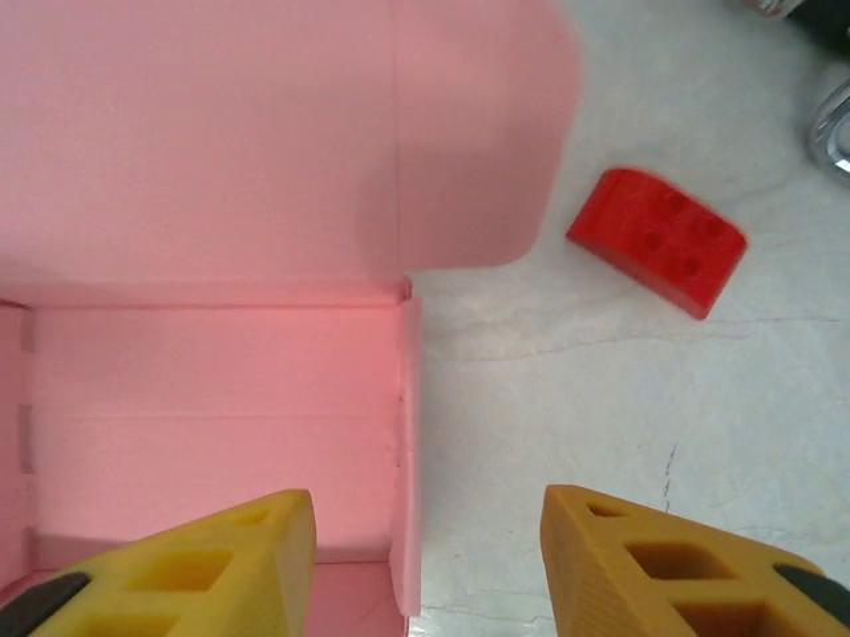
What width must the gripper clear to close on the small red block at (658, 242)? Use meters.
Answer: Approx. 0.035 m
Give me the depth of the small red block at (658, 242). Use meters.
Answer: Approx. 0.188 m
